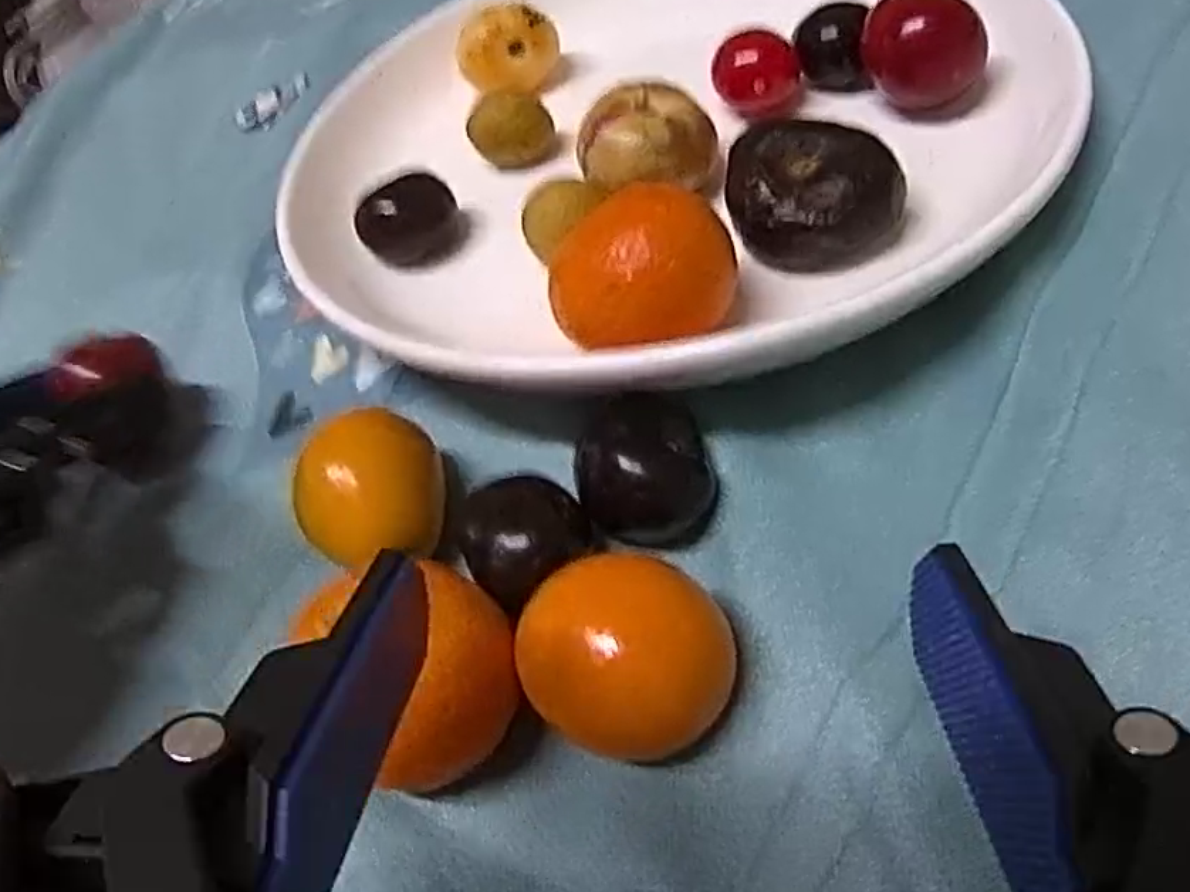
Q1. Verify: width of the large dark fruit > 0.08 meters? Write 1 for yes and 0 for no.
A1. 0

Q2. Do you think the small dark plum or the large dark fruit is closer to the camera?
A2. large dark fruit

